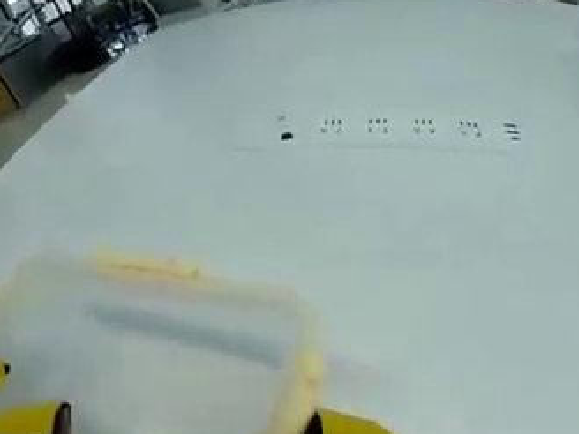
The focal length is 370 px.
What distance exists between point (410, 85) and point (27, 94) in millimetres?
4744

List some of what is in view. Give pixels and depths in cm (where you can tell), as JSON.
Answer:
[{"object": "white worktop", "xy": [465, 239], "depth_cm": 22.1}, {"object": "clear container", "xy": [143, 396]}]

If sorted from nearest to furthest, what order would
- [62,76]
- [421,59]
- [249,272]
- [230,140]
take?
[249,272], [230,140], [421,59], [62,76]

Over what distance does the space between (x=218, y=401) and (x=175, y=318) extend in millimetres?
50

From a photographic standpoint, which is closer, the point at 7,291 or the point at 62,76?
the point at 7,291

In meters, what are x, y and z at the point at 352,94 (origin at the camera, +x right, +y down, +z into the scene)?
(0.071, -0.127, 0.376)

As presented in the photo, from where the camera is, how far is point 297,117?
0.365 m

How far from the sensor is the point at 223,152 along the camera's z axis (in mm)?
345

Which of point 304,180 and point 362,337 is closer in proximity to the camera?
point 362,337

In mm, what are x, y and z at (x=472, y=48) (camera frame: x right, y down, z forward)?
(258, -217, 418)

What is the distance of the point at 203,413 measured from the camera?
5.98 inches

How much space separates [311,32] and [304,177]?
380mm

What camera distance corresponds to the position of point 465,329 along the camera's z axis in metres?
0.180

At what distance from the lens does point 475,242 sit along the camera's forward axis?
21.8cm

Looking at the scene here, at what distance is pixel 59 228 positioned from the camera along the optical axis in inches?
12.54

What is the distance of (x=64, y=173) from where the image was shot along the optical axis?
403 mm

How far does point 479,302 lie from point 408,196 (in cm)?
9.4

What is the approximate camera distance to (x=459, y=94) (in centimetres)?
34.1
